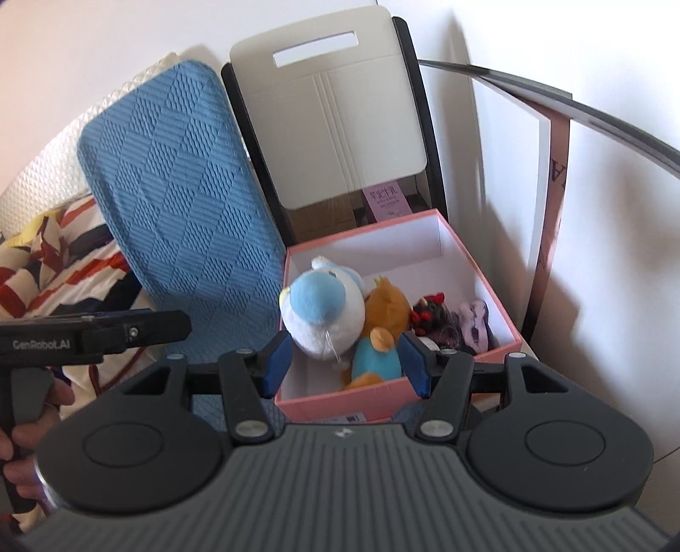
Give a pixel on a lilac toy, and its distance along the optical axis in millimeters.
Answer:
(475, 319), 404 millimeters

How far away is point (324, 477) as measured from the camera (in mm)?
44

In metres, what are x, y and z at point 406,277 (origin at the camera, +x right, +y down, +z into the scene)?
(0.128, 0.020, 0.599)

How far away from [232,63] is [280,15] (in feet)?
2.476

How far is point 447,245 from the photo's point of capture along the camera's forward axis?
1.766 feet

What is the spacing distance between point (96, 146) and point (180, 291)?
0.361m

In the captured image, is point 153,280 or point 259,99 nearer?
point 259,99

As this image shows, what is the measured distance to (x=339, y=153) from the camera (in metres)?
0.529

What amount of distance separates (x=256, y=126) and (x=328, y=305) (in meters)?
0.345

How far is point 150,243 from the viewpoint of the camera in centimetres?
55.0

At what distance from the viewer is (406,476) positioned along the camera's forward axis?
0.145 ft

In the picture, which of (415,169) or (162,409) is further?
(415,169)

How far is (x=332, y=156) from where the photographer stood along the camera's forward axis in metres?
0.532

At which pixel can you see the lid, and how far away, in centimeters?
[552, 204], 35.8 centimeters

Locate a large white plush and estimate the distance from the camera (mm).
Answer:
(322, 314), 345 mm

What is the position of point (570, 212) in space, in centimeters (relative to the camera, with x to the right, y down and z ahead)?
(28.9, -6.9, 31.1)

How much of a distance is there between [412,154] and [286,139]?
0.227 m

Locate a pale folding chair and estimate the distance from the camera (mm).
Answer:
(335, 114), 493 mm

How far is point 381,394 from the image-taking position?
1.037 ft

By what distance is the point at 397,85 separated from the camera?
468 mm

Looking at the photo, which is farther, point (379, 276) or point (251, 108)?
point (379, 276)
